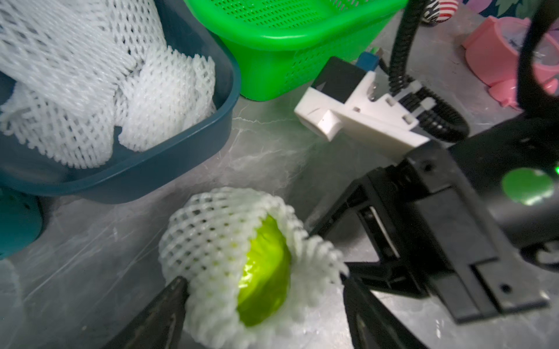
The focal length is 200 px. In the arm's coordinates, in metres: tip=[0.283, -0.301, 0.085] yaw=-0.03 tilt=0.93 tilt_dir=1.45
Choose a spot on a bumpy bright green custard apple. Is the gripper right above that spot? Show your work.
Bumpy bright green custard apple: pixel (265, 272)
Going straight down, the gripper lands at: (259, 283)
Gap right in the image ~ -0.002 m
Gap up in the image ~ 0.006 m
Image right, in the arm's axes = (cos(yaw), sin(yaw)) = (cos(-0.03), sin(-0.03)) = (1.000, -0.030)
Image up, in the arm's axes = (-sin(yaw), cos(yaw)) = (0.030, 1.000)
Move = gap right * image right + gap up * image up = -0.002 * (1.000, -0.030) + 0.006 * (0.030, 1.000) = (-0.002, 0.006) m
New position = tip + move = (0.283, -0.301) + (-0.002, 0.006) = (0.281, -0.295) m
Distance to move = sqrt((-0.002)**2 + 0.006**2) = 0.006 m
Lined up (within 0.02 m)? 0.006 < 0.02, so yes
